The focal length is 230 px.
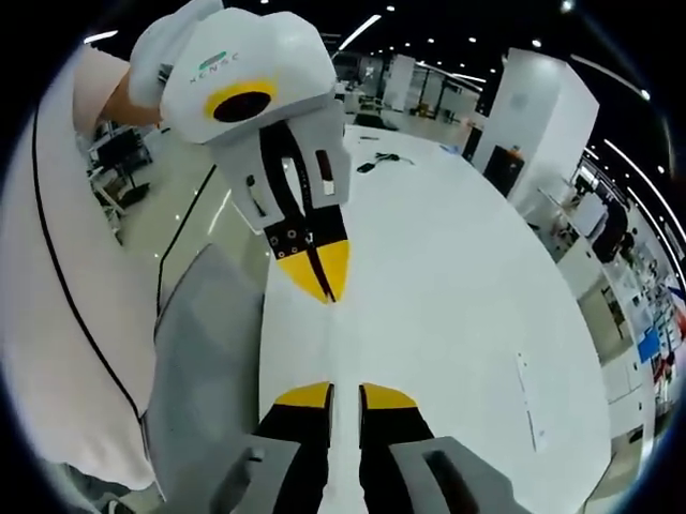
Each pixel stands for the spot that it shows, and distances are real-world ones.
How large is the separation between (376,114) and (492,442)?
18.915ft

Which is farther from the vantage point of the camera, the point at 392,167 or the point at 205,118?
the point at 392,167

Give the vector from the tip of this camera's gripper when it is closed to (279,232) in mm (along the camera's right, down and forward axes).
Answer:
(-51, -81, 4)

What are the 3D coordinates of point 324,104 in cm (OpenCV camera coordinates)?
(-1.0, -8.9, 9.2)

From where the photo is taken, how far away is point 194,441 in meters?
0.19

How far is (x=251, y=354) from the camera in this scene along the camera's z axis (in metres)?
0.37

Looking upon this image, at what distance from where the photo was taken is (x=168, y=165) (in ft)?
8.20

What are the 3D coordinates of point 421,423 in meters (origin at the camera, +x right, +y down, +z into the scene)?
(0.028, 0.054, 0.066)

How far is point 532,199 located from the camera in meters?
1.83

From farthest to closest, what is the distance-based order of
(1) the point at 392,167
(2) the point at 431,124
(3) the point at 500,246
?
1. (2) the point at 431,124
2. (1) the point at 392,167
3. (3) the point at 500,246

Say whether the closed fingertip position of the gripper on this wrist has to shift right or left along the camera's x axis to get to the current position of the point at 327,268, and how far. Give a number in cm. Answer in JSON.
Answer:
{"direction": "left", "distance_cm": 2.2}

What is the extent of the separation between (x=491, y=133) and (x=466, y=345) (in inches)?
122.17

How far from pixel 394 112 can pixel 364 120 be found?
1630mm

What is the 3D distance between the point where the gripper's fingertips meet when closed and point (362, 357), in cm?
28.4

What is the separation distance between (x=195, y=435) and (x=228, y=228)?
2.07m

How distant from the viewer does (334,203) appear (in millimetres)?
126

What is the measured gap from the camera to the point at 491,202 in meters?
0.92

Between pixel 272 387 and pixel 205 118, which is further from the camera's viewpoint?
pixel 272 387

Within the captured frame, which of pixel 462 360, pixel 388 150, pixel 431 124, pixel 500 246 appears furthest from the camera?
pixel 431 124

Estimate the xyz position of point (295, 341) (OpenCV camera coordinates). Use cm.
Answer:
(-9.0, 12.2, 39.7)

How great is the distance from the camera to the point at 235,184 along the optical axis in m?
0.12

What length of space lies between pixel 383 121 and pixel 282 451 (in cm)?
531.3

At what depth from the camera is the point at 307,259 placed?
0.456ft

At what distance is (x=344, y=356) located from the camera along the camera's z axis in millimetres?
391

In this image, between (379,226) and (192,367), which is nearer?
(192,367)

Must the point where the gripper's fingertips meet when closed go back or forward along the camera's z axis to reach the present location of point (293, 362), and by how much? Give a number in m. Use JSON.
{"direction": "forward", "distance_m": 0.243}

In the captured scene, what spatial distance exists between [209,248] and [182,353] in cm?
17.9
